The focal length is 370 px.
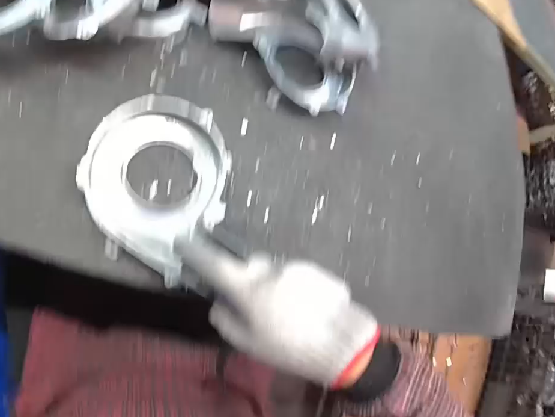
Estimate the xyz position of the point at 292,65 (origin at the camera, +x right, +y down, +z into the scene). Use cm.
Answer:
(3.0, -20.1, 50.8)

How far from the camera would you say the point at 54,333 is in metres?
0.450

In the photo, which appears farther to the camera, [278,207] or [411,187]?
[411,187]

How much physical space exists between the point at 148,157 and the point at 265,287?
19.2cm

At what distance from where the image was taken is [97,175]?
1.141ft

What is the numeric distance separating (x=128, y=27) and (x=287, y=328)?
13.72 inches

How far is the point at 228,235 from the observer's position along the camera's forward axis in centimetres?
39.6

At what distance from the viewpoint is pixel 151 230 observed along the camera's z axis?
1.232 ft

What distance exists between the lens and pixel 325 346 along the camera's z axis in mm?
277

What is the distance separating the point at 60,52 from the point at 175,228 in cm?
24.8

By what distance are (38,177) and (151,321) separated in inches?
11.04

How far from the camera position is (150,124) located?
0.380 m

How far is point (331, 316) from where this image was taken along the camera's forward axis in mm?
290

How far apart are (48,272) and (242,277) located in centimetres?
36.9

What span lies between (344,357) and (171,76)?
1.149 ft

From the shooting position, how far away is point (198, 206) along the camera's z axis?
1.289 feet

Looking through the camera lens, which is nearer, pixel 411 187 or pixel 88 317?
pixel 88 317

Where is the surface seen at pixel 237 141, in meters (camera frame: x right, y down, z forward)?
(-0.046, -0.078, 0.428)

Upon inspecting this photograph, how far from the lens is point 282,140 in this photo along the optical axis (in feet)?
1.482

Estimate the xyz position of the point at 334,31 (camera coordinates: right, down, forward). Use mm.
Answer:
(84, -211, 422)
